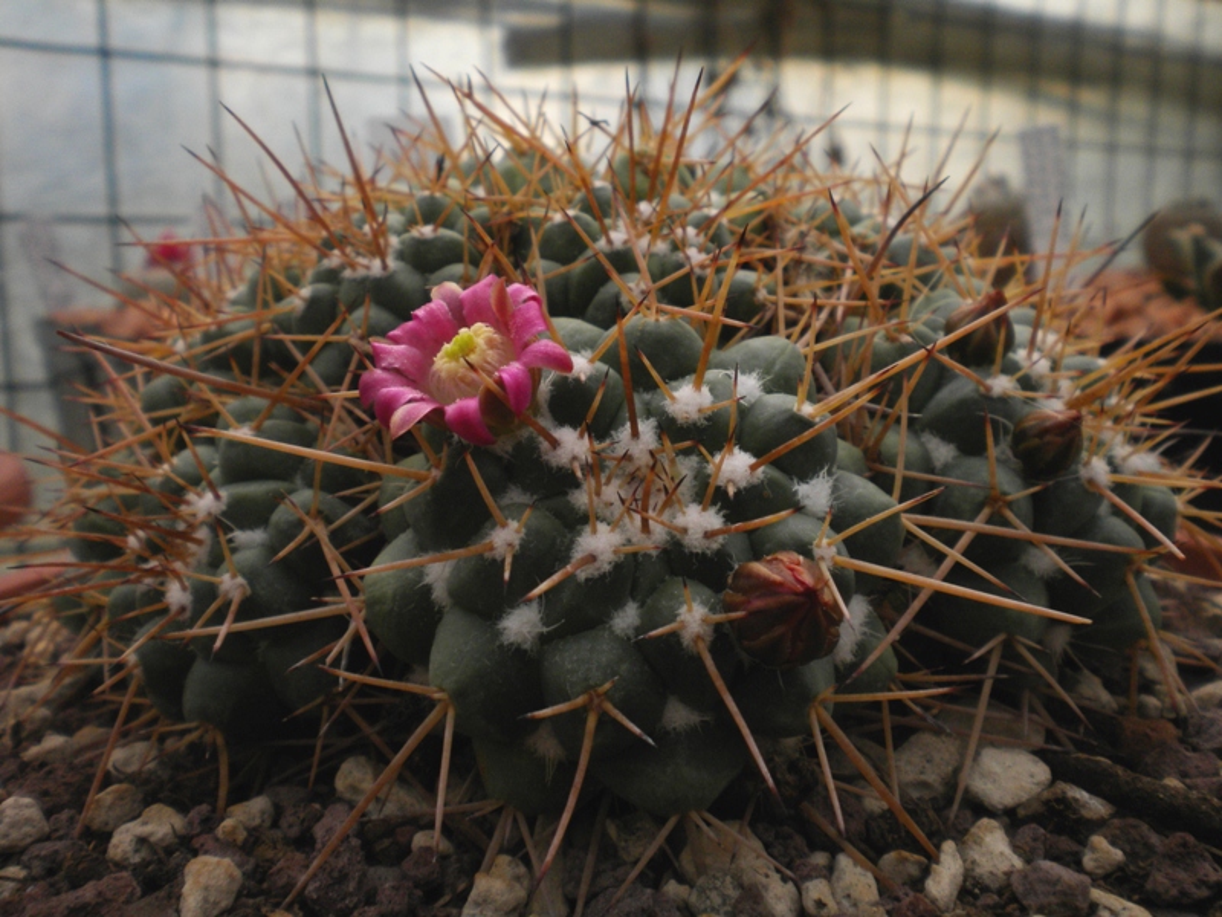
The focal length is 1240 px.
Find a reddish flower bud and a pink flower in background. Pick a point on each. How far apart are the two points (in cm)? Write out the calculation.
Reddish flower bud: pixel (784, 610), depth ≈ 11.9 cm
Pink flower in background: pixel (465, 361), depth ≈ 13.1 cm
Offset in the image plane ≈ 4.1 cm
Depth offset = 13.1 − 11.9 = 1.2 cm
Total distance = √(offset in the image plane² + depth offset²) = √(4.1² + 1.2²) = 4.3 cm
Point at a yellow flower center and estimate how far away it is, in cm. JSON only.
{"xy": [468, 362], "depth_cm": 12.7}
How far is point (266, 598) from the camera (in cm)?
15.1
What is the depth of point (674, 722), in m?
0.13
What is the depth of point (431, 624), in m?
0.14
